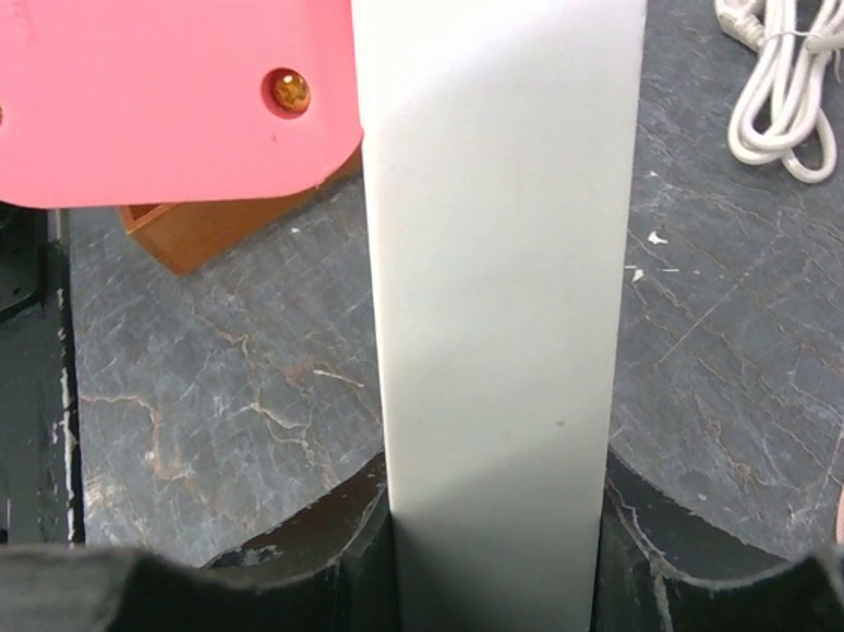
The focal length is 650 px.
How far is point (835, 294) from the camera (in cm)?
31.6
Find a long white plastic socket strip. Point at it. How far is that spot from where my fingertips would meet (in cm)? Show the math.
Where the fingertips would meet: pixel (498, 433), depth ≈ 15.0 cm
Long white plastic socket strip: pixel (496, 77), depth ≈ 7.1 cm
Forward = object depth - fingertip depth = 7.1 - 15.0 = -7.9 cm
Right of the fingertips ≈ 0.1 cm
Down from the fingertips ≈ -4.8 cm
Distance = sqrt(forward^2 + right^2 + down^2) = sqrt((-7.9)^2 + 0.1^2 + (-4.8)^2) = 9.2 cm
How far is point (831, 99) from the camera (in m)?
0.37
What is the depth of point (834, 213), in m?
0.34
